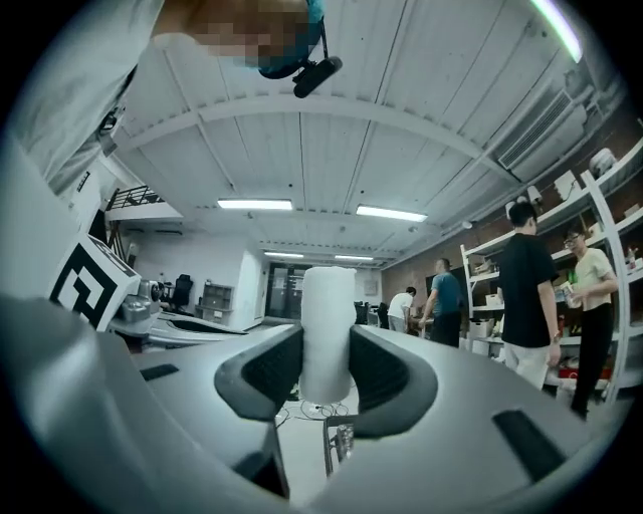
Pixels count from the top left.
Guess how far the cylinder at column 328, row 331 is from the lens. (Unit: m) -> 0.094 metres
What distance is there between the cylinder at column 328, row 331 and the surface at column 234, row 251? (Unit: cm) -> 438.5 centimetres
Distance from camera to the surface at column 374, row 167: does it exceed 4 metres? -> No
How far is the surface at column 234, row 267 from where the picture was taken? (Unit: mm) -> 3621 millimetres
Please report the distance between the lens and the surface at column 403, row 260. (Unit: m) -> 4.552 metres
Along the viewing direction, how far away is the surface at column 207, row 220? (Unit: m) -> 3.294 metres
